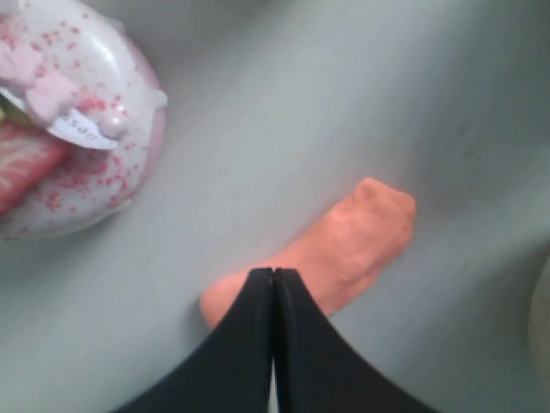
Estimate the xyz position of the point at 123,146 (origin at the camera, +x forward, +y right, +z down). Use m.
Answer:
(0.109, -0.039, -0.010)

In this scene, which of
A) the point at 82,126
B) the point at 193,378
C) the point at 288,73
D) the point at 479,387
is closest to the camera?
the point at 193,378

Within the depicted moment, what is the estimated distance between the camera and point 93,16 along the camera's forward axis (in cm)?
11.1

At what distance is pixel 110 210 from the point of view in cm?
11.9

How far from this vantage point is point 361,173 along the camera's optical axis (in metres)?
0.155

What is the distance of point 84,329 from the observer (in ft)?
0.528

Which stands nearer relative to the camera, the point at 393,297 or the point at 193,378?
the point at 193,378

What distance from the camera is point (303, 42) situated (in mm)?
146

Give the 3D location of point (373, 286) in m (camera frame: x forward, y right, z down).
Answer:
(0.164, 0.039, 0.038)

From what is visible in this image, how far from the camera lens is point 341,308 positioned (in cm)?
16.2

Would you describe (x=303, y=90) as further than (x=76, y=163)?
Yes

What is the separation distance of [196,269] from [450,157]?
10.3 centimetres

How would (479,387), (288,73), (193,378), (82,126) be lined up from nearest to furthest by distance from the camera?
(193,378)
(82,126)
(288,73)
(479,387)

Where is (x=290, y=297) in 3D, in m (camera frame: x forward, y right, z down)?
(0.097, 0.004, 0.025)

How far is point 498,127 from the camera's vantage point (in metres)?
0.155

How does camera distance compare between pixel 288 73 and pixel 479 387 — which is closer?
pixel 288 73

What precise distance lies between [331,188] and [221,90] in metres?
0.053

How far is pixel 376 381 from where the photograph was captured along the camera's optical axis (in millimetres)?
67

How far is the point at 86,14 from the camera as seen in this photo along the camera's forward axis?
110 millimetres

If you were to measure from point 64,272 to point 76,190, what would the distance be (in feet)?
0.204

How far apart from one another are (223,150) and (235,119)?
12 millimetres

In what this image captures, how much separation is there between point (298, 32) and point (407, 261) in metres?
0.094

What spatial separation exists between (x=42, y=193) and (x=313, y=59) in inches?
3.70
